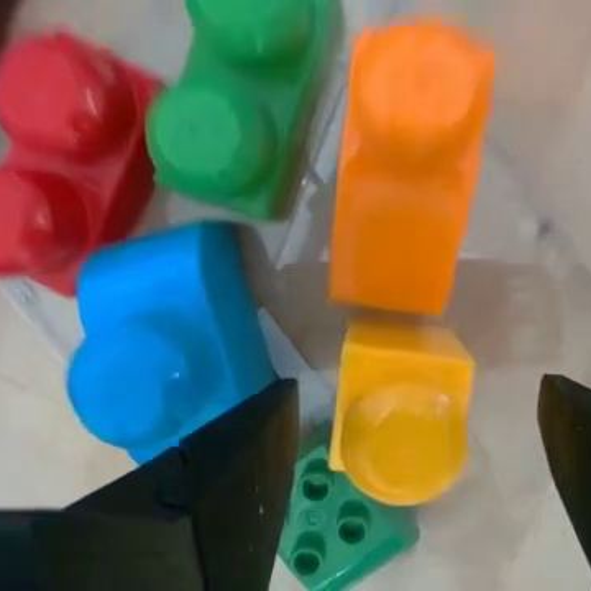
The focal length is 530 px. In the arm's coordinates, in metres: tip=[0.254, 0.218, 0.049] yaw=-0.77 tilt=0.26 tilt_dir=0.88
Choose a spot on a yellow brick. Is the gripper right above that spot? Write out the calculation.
Yellow brick: pixel (404, 380)
Spot straight below the gripper: (416, 393)
Offset right in the picture ≈ -0.003 m
Offset up in the picture ≈ 0.003 m
Picture right, in the arm's axes = (cos(yaw), sin(yaw)) = (cos(-0.77), sin(-0.77)) = (0.718, -0.696)
Picture up, in the arm's axes = (-sin(yaw), cos(yaw)) = (0.696, 0.718)
Move = offset right × picture right + offset up × picture up = -0.003 × (0.718, -0.696) + 0.003 × (0.696, 0.718) = (0.000, 0.004) m
New position = tip + move = (0.254, 0.218) + (0.000, 0.004) = (0.254, 0.222) m
Distance to move = √(0.000² + 0.004²) = 0.004 m
Lined up (within 0.02 m)? 0.004 < 0.02, so yes
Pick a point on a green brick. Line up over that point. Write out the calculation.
Green brick: pixel (229, 120)
Spot straight below the gripper: (416, 393)
Offset right in the picture ≈ -0.040 m
Offset up in the picture ≈ 0.057 m
Picture right, in the arm's axes = (cos(yaw), sin(yaw)) = (cos(-0.77), sin(-0.77)) = (0.718, -0.696)
Picture up, in the arm's axes = (-sin(yaw), cos(yaw)) = (0.696, 0.718)
Move = offset right × picture right + offset up × picture up = -0.040 × (0.718, -0.696) + 0.057 × (0.696, 0.718) = (0.011, 0.069) m
New position = tip + move = (0.254, 0.218) + (0.011, 0.069) = (0.265, 0.287) m
Distance to move = √(0.011² + 0.069²) = 0.070 m
Lined up to begin with (within 0.02 m)? 0.070 ≥ 0.02, so no
